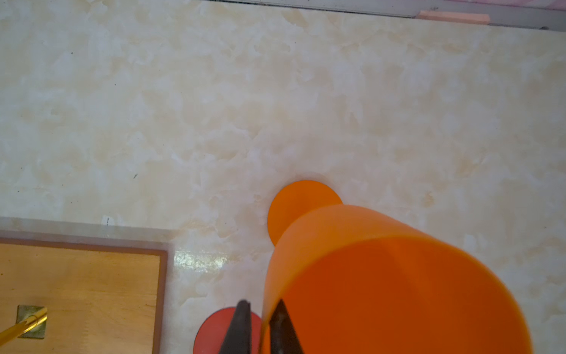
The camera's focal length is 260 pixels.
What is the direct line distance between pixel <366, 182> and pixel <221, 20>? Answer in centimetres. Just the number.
20.9
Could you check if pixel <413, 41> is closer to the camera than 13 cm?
No
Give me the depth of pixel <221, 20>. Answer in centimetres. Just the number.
24.7
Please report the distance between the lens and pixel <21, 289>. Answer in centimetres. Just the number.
20.0
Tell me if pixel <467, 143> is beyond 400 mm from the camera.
No
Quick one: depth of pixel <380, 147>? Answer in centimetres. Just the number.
26.3
